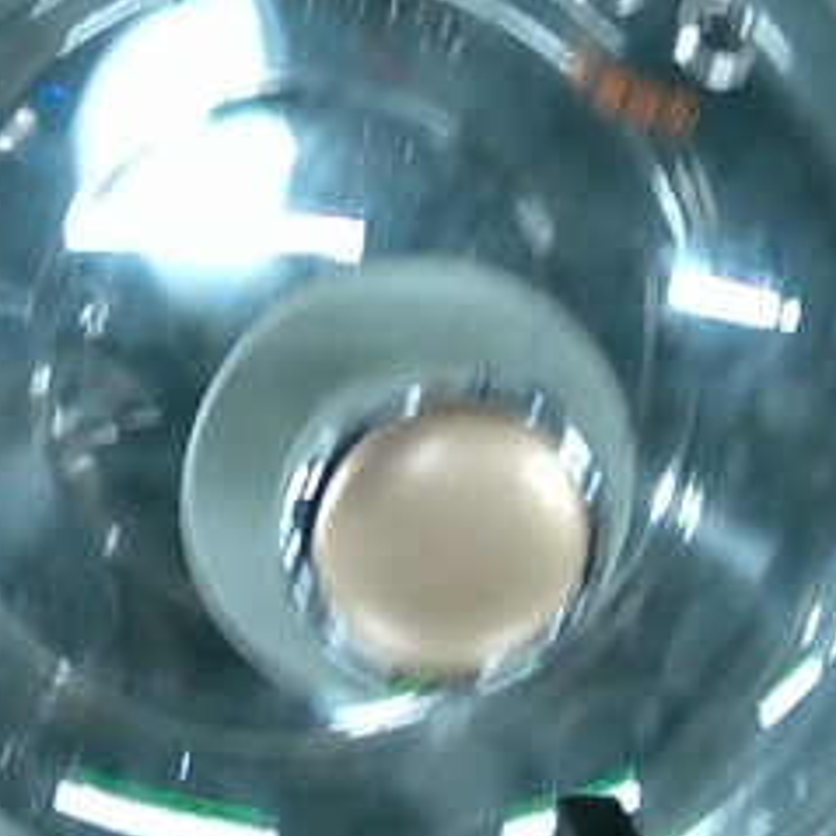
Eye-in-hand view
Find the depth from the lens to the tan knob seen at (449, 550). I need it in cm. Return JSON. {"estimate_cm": 18.6}
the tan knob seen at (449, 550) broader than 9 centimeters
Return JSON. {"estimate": false}
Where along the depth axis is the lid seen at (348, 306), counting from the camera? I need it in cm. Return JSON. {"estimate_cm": 21.2}
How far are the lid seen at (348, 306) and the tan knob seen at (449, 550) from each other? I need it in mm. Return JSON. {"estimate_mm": 44}
